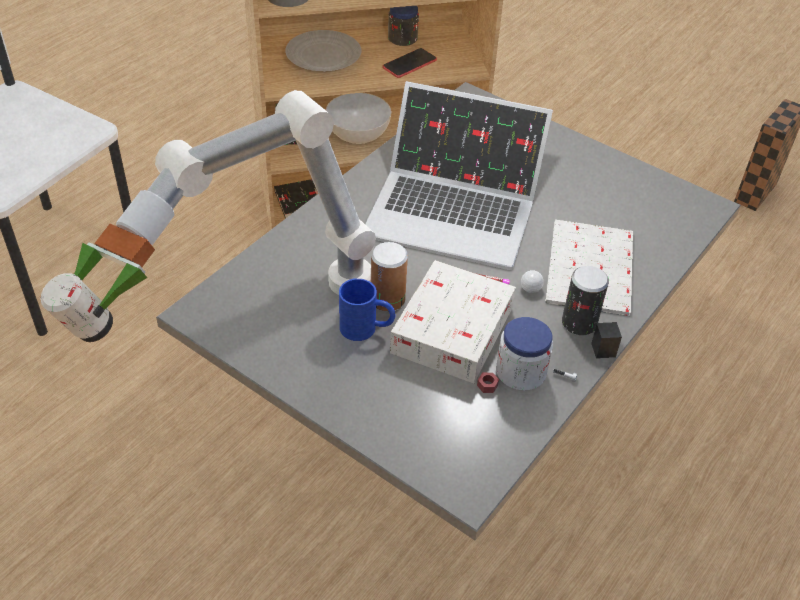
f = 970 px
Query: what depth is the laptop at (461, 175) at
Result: 2.04 m or so.
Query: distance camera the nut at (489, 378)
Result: Approximately 1.69 m.
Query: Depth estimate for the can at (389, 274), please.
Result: The camera is 1.73 m from the can at (389, 274).
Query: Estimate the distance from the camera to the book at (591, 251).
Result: Approximately 1.92 m.
